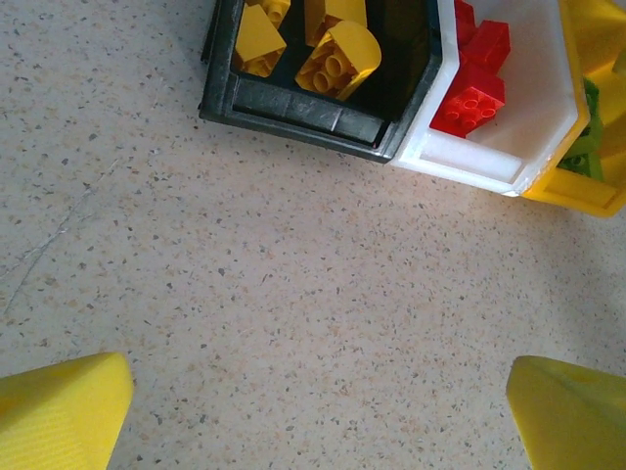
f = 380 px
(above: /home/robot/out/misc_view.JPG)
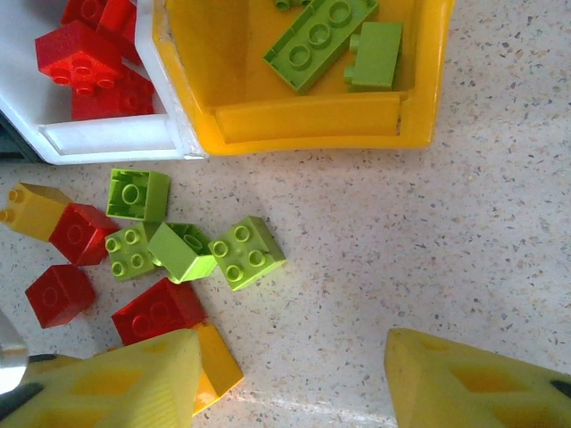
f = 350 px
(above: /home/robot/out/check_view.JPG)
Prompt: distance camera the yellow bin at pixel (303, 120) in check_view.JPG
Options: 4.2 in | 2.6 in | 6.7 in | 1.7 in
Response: 6.7 in

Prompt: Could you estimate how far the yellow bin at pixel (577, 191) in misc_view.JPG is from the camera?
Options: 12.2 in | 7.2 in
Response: 12.2 in

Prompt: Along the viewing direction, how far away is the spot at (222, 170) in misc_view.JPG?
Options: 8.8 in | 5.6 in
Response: 8.8 in

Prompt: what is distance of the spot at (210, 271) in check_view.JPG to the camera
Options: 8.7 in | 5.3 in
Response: 8.7 in

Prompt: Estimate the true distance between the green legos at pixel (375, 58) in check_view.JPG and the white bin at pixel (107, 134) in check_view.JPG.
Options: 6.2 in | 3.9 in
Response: 6.2 in

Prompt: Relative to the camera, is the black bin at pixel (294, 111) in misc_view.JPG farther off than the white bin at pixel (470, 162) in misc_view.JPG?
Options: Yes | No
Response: No

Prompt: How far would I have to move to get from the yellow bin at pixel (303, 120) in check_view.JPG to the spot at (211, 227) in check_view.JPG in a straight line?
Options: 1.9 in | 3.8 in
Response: 3.8 in

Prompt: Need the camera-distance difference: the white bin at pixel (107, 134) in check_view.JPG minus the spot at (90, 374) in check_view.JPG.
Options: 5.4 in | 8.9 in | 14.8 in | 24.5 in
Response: 5.4 in

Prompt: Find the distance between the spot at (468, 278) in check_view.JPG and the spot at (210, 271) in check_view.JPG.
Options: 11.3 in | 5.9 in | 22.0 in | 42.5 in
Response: 5.9 in

